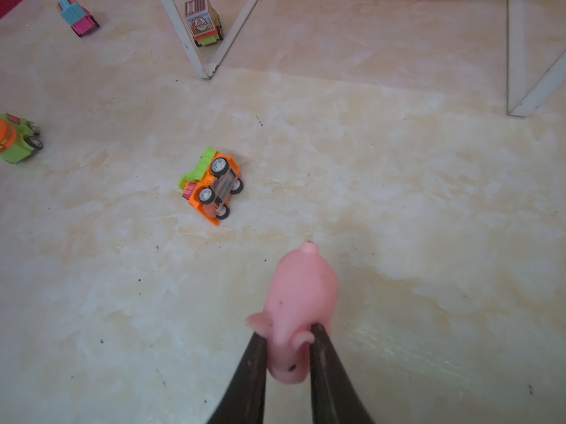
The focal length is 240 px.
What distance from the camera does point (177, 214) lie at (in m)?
0.195

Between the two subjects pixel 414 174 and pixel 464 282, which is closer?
pixel 464 282

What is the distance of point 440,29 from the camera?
0.225m

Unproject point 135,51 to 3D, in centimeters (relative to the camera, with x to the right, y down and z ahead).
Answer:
(-18.4, -18.8, 29.3)

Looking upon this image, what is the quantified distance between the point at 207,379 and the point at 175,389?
2.0cm

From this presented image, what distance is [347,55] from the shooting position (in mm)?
232

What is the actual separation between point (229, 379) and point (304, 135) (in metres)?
0.173

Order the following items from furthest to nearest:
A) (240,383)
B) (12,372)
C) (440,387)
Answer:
(12,372) → (440,387) → (240,383)

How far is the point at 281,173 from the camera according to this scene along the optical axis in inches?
7.59

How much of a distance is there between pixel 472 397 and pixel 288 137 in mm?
195

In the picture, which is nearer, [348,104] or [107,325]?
[107,325]

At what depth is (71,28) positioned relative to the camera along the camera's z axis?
339 millimetres

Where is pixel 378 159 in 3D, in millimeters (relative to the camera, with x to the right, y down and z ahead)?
(75, -39, 184)

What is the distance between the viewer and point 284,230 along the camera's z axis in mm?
174

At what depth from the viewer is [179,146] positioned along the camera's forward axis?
222 millimetres

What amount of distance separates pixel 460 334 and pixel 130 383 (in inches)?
7.84

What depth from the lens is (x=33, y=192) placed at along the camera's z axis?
22.9 centimetres

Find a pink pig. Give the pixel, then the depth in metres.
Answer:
[298,305], 0.087 metres
